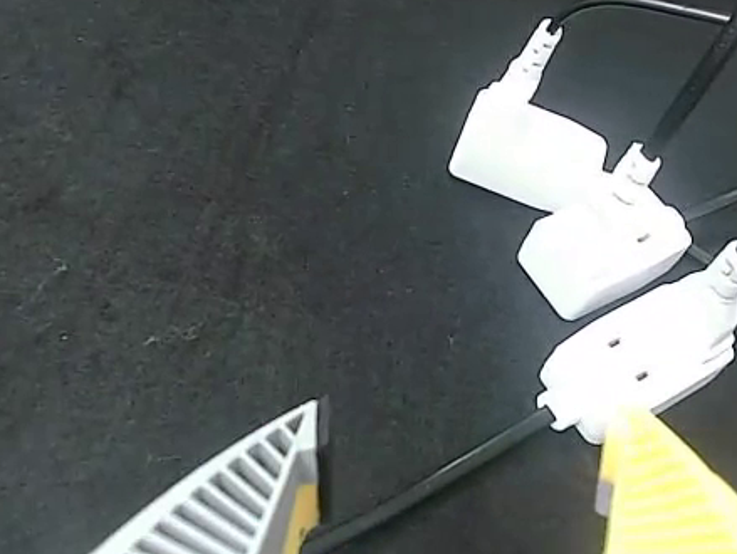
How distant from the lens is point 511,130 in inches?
9.74

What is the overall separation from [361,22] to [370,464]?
17.7 centimetres

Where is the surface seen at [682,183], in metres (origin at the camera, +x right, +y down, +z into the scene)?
(0.113, -0.034, 0.278)

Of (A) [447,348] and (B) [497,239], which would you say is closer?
(A) [447,348]

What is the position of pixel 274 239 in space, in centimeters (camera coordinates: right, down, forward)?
(-2.9, -1.2, 23.8)

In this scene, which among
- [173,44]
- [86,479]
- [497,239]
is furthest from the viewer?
[173,44]

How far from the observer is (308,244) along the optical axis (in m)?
0.239

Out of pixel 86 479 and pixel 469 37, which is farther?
pixel 469 37

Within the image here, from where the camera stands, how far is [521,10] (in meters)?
0.318

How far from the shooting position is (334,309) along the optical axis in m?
0.227

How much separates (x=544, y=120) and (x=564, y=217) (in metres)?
0.042

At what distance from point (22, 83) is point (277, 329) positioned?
12.5 centimetres

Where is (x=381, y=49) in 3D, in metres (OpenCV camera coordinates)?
(0.005, -0.086, 0.292)

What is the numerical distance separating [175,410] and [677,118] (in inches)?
5.88

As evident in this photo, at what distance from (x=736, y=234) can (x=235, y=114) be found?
0.586ft

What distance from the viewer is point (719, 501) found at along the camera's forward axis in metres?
0.098

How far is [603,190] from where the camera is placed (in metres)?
0.229

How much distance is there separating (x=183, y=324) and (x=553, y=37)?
5.33 inches

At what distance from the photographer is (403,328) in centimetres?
22.7

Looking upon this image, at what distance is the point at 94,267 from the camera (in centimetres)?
22.3

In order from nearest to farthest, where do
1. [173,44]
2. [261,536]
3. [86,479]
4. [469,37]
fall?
[261,536] → [86,479] → [173,44] → [469,37]

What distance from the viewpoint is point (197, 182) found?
0.804 ft

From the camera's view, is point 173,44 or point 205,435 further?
point 173,44
